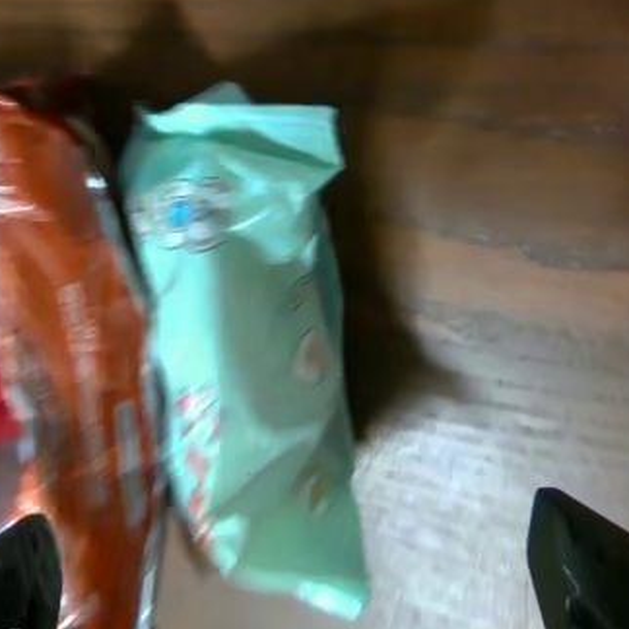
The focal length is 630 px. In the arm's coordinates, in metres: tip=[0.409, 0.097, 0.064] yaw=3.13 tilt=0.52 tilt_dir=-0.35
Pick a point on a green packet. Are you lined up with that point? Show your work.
Green packet: pixel (231, 162)
Where the gripper would land: (407, 408)
Error right in the image ≈ -0.027 m
Error up in the image ≈ 0.057 m
Image right, in the arm's axes = (cos(yaw), sin(yaw)) = (cos(3.13), sin(3.13)) = (-1.000, 0.012)
Image up, in the arm's axes = (-sin(yaw), cos(yaw)) = (-0.012, -1.000)
Move = error right × image right + error up × image up = -0.027 × (-1.000, 0.012) + 0.057 × (-0.012, -1.000) = (0.026, -0.057) m
Target = tip + move = (0.409, 0.097) + (0.026, -0.057) = (0.435, 0.040) m
Length of the move = √(0.026² + (-0.057)²) = 0.063 m
Lined up (within 0.02 m)? 0.063 ≥ 0.02, so no
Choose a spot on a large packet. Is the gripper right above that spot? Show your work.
Large packet: pixel (72, 317)
Where the gripper would land: (407, 408)
Error right in the image ≈ -0.068 m
Error up in the image ≈ 0.022 m
Image right, in the arm's axes = (cos(yaw), sin(yaw)) = (cos(3.13), sin(3.13)) = (-1.000, 0.012)
Image up, in the arm's axes = (-sin(yaw), cos(yaw)) = (-0.012, -1.000)
Move = error right × image right + error up × image up = -0.068 × (-1.000, 0.012) + 0.022 × (-0.012, -1.000) = (0.068, -0.023) m
Target = tip + move = (0.409, 0.097) + (0.068, -0.023) = (0.477, 0.074) m
Length of the move = √(0.068² + (-0.023)²) = 0.072 m
Lined up (within 0.02 m)? 0.072 ≥ 0.02, so no
